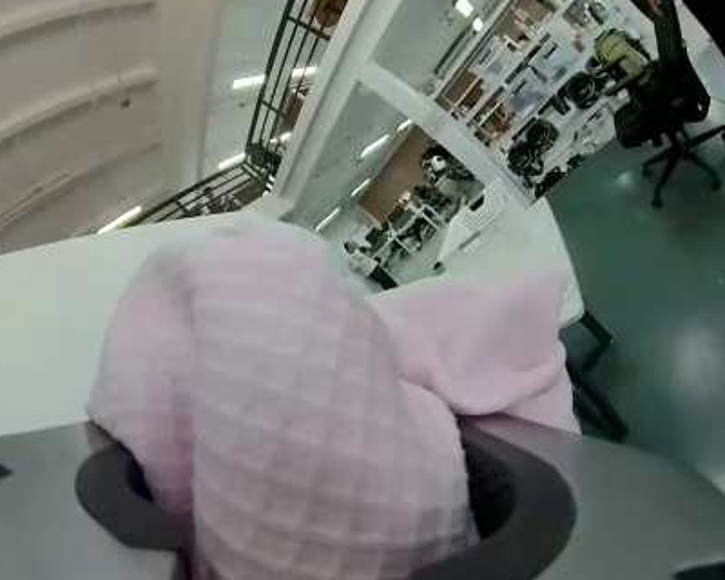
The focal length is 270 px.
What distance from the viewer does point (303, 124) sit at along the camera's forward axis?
3.146m

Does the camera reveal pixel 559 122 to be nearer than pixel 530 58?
No

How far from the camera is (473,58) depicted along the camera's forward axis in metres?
2.089

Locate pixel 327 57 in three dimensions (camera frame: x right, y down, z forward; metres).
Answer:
(-0.307, -2.568, 2.410)

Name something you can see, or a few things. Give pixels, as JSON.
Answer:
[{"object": "cloth", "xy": [287, 406]}]

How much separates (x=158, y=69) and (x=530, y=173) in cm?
622.2

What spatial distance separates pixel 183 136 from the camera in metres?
4.343

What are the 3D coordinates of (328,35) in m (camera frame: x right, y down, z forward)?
(-0.295, -3.071, 2.514)

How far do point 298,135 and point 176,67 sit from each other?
2.919 m

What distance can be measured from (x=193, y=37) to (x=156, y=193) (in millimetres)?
4240

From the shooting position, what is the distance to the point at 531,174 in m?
2.566

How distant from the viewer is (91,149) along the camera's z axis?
127.55 inches

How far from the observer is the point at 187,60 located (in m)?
3.063

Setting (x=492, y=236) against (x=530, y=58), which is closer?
(x=492, y=236)

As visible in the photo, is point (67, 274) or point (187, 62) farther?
point (187, 62)

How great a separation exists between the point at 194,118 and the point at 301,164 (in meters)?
2.600

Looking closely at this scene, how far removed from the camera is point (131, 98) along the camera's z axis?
129.85 inches

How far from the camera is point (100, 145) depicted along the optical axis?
337.7cm
